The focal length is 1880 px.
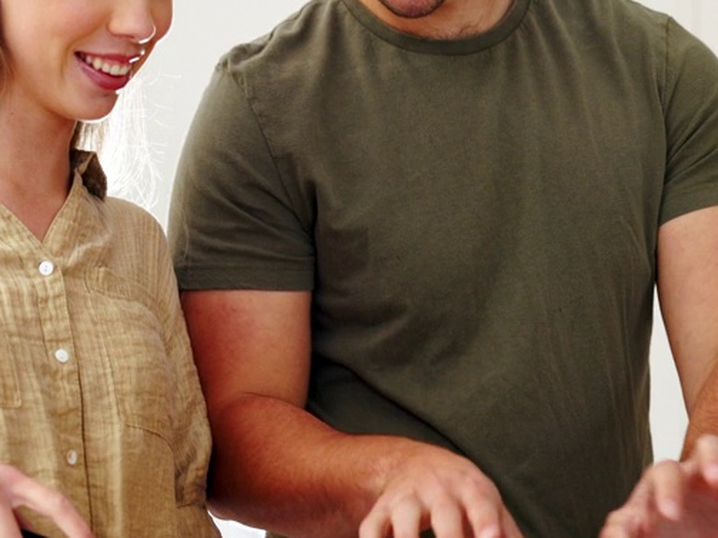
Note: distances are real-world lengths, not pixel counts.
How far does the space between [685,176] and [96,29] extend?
535mm

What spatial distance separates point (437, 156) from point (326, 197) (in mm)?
101

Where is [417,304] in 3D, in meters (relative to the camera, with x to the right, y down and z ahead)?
(0.05, 0.03, 1.56)

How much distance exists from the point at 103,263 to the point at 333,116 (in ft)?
0.98

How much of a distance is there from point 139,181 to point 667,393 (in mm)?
1300

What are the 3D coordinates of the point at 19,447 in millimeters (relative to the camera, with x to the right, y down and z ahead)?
(-228, 119, 1264)

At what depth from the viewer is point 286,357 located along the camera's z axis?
1.55m

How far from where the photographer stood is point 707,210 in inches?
62.9

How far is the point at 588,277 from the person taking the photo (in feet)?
5.15

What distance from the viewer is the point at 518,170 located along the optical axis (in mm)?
1594

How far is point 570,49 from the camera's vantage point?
1.66 meters

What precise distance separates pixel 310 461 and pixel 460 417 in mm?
174

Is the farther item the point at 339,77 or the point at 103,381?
the point at 339,77

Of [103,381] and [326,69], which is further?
[326,69]

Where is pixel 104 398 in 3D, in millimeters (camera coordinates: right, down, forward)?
(-179, 91, 1325)

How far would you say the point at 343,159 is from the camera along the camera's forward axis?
160 centimetres

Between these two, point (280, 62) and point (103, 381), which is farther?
point (280, 62)

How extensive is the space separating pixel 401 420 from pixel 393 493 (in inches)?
16.2

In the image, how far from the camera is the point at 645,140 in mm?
1615

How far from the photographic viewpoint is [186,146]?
167cm

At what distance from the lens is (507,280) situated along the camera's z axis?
61.6 inches
